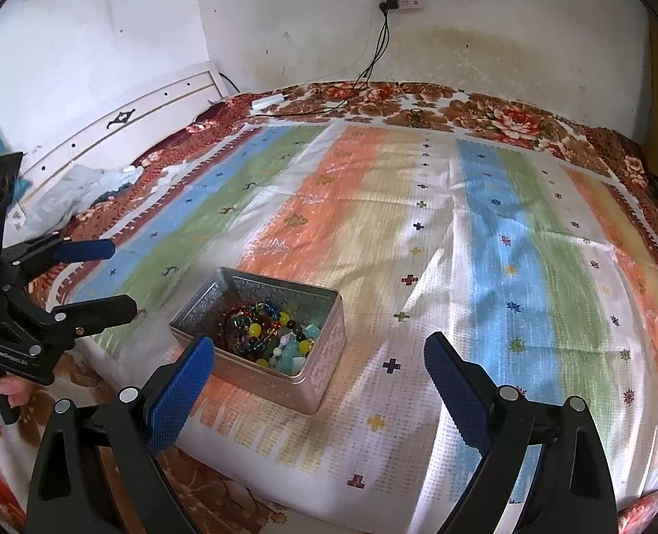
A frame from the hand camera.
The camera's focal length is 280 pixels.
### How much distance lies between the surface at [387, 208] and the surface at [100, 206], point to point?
75.3 cm

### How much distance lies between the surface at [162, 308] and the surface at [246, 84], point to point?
128.9 cm

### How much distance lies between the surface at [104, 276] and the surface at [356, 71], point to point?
112.3 cm

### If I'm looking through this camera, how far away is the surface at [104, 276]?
37.2 cm

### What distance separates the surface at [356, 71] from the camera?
93.0 cm

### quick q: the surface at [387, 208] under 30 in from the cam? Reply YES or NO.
YES

